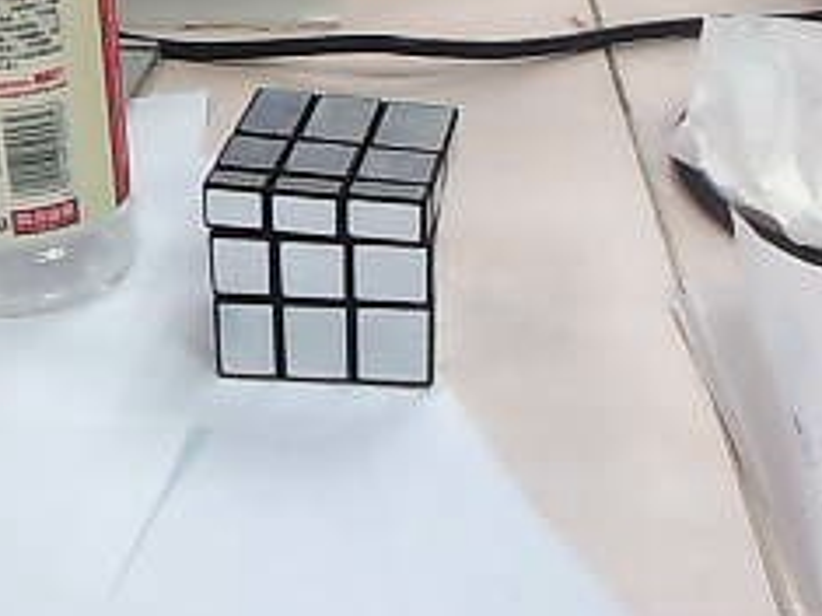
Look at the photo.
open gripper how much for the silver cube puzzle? roughly 5.8 cm
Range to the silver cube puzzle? roughly 39.5 cm
